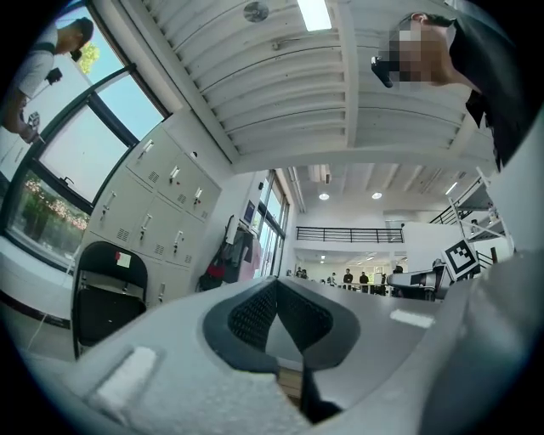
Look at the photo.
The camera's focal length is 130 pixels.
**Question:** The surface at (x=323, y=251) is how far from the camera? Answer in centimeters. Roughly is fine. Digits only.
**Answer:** 680

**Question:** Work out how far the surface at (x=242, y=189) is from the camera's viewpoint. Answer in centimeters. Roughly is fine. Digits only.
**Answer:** 256

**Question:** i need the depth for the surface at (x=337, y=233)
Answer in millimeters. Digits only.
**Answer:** 6661

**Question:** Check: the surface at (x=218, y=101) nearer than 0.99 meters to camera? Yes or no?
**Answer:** no

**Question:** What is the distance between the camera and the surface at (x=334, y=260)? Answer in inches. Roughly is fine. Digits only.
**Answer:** 259

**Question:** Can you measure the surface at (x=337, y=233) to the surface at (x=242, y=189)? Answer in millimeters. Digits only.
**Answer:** 6021

